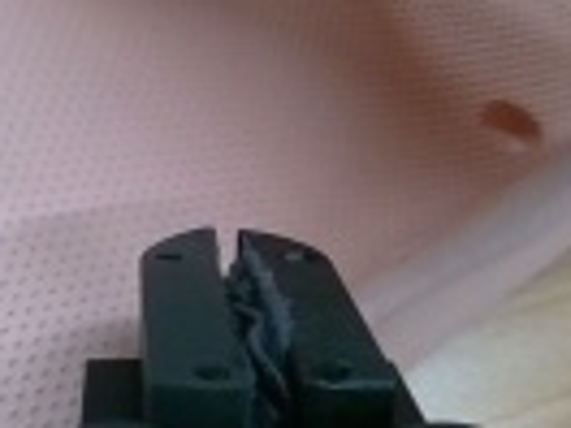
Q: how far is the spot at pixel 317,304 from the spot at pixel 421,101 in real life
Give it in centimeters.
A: about 8.9 cm
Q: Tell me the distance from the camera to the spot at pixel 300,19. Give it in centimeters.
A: about 17.6 cm
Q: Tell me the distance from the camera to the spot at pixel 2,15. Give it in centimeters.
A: about 15.4 cm
